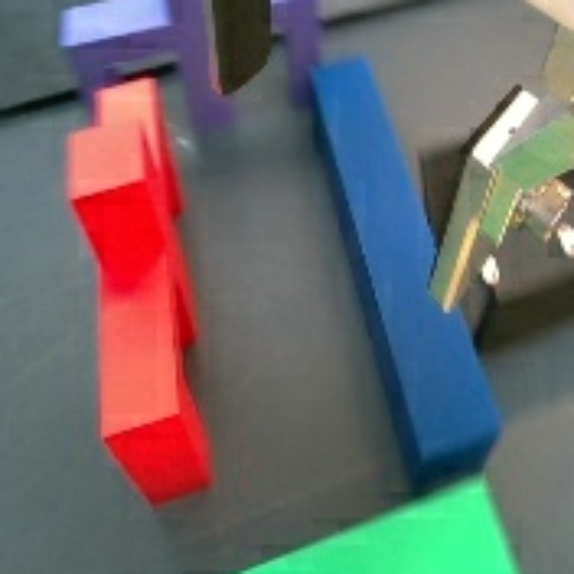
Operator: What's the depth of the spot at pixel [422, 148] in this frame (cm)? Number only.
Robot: 33.7
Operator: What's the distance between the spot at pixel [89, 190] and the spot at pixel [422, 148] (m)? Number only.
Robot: 0.219
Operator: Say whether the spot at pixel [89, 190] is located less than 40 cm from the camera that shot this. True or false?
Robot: True
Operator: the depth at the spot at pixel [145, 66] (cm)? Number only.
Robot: 37.7
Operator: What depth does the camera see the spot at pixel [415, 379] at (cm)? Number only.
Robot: 22.9
